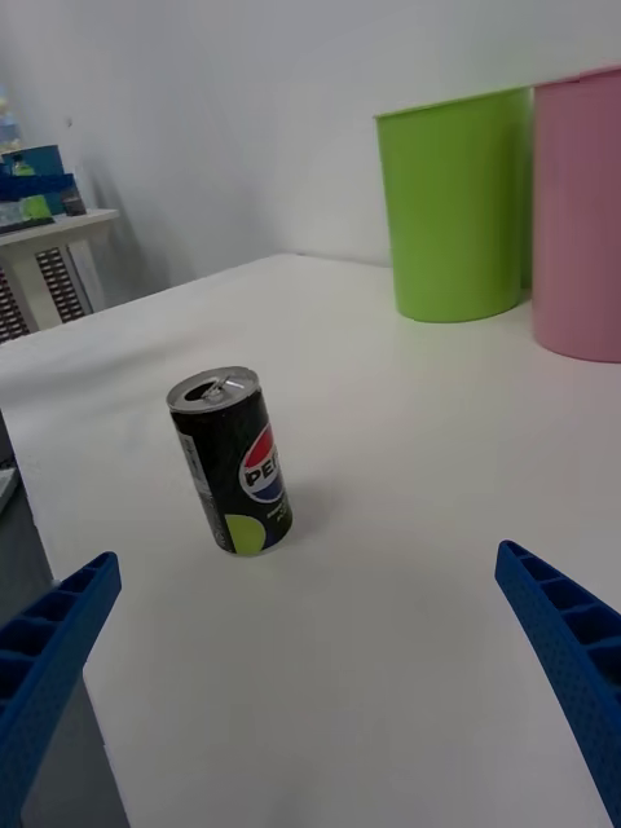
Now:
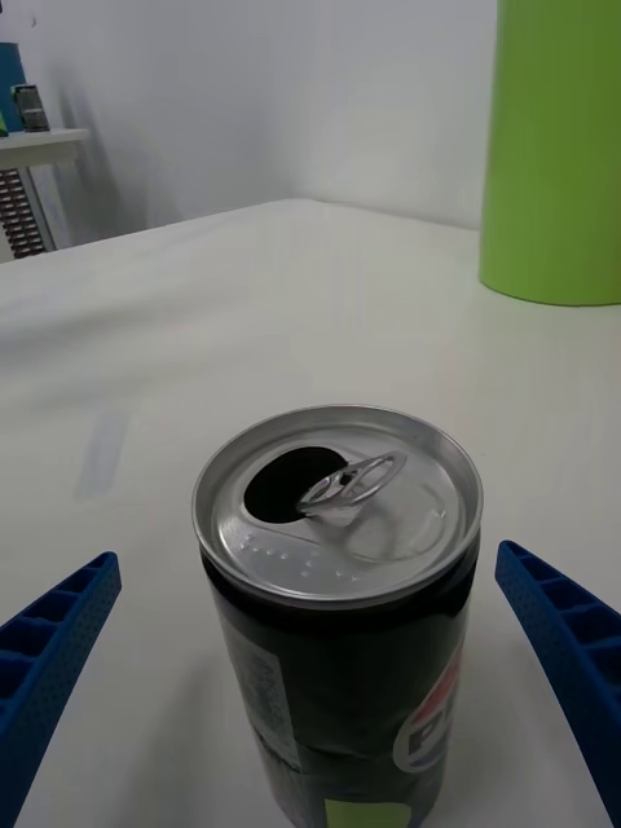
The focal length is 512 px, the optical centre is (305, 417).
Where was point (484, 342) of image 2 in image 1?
[384, 350]
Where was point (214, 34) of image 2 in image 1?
[212, 135]
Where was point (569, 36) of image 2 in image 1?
[413, 158]
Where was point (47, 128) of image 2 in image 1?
[84, 212]
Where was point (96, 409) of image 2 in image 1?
[133, 409]
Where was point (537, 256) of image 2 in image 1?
[425, 291]
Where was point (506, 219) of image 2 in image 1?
[403, 267]
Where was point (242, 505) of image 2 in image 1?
[182, 394]
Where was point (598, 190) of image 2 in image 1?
[452, 246]
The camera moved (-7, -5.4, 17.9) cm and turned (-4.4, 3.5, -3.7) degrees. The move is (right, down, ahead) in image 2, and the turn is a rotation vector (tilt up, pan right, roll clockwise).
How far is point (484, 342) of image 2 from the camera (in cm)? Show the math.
In image 1: (384, 350)
Lens distortion: small
Without the rotation = (384, 350) rotated by (4.4, -3.5, 3.7) degrees = (358, 315)
Shift in x = 358 − 484 = -126 px
Pixels from centre = 358 − 305 = 53 px
Depth = (focal length × move right − pixels from centre × move ahead) ÷ shift = (512 × (-7) − 53 × 17.9) ÷ (-126) = (-3584 − 948.7) ÷ (-126) = -4532.7 ÷ (-126) = 36.0 cm
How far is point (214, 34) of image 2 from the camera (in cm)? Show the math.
In image 1: (212, 135)
Lens distortion: too large to triangulate
Depth ≈ 88.4 cm
